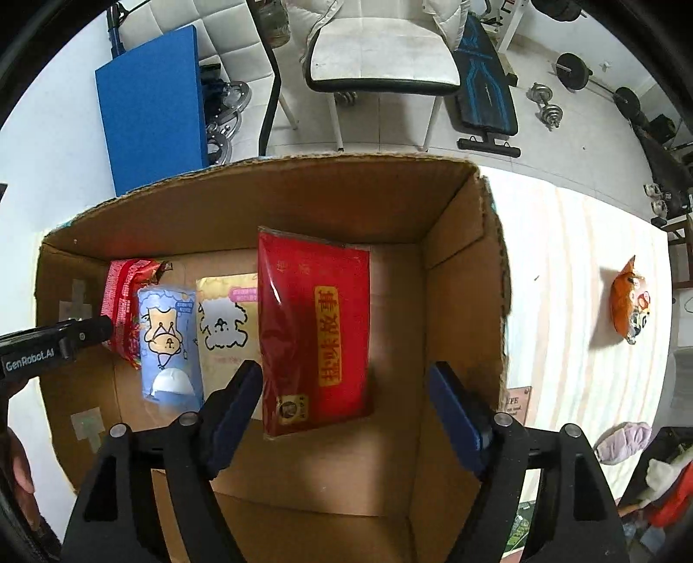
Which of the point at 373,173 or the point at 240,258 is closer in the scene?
the point at 373,173

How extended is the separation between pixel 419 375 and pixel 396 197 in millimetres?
126

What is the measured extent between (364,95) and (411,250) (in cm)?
111.9

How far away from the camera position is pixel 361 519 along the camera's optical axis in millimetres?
174

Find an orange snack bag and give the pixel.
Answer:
(628,303)

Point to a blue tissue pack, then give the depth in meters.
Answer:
[169, 342], 0.170 meters

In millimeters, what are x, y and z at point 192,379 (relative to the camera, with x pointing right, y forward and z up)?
(-114, 170, -64)

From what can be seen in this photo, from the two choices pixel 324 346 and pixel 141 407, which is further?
pixel 141 407

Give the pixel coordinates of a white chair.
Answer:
[381, 56]

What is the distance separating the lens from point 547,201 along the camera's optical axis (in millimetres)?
187

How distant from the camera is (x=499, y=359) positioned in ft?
0.278

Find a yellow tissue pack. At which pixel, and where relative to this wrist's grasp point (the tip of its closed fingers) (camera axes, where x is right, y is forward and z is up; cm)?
(225, 321), offset (-7.2, 1.9, 2.0)

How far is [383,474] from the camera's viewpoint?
180mm

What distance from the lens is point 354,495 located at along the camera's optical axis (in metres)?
0.181

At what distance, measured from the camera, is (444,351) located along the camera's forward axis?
0.474 feet

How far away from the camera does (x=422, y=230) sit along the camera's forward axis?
158 mm

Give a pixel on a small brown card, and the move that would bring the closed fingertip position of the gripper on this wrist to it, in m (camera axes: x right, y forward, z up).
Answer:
[518,403], offset (0.152, 0.055, -0.060)

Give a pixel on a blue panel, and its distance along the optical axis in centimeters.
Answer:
[152, 108], 38.1 centimeters

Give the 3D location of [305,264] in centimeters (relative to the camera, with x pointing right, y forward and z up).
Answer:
(-2.2, 15.0, 1.7)

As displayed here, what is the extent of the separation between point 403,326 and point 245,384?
0.122m

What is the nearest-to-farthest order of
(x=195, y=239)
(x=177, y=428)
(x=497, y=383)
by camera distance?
(x=177, y=428), (x=497, y=383), (x=195, y=239)

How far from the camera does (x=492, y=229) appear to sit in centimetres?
8.6

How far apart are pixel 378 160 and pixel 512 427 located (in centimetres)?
10.2
